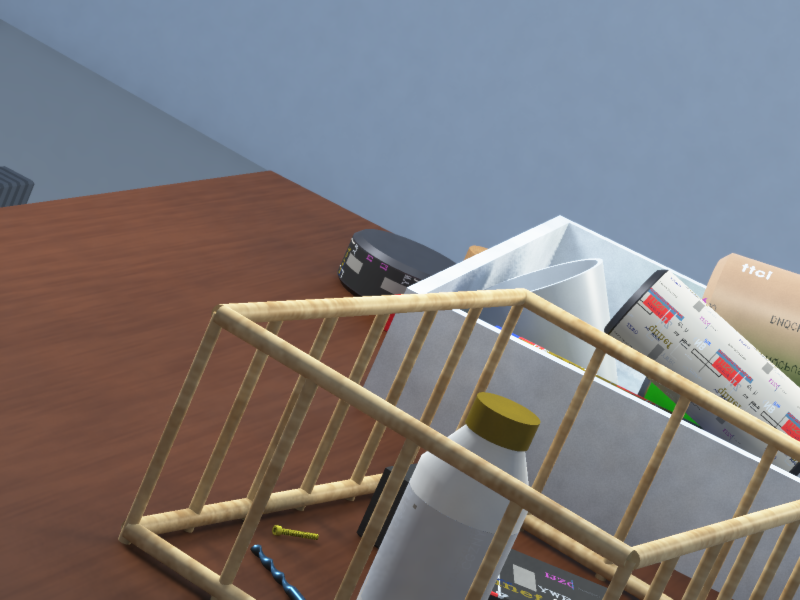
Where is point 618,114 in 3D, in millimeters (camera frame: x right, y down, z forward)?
(446, -378, 5358)

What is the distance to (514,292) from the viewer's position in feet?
4.482

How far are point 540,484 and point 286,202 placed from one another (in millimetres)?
544

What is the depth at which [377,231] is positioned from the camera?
174.1 cm

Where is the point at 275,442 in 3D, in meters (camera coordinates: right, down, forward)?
(-0.058, 0.066, 1.218)

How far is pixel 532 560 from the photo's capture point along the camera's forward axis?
49.39 inches

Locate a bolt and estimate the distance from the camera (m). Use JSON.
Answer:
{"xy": [294, 533], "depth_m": 1.231}

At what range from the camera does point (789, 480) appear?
1.410 meters

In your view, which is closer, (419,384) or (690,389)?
(690,389)

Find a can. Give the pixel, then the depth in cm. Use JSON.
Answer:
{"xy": [708, 361], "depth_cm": 144.9}

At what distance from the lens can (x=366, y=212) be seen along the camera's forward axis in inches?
222.08

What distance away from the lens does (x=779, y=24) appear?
519.1 cm

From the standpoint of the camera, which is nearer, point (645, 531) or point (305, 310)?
point (305, 310)

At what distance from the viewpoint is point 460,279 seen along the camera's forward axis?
1540mm

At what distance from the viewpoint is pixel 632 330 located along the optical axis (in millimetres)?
1458

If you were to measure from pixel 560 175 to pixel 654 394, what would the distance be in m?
3.843

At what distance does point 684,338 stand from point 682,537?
0.388 metres

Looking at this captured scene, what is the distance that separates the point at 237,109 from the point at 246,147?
0.087 metres

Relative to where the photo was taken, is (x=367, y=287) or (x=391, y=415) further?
(x=367, y=287)
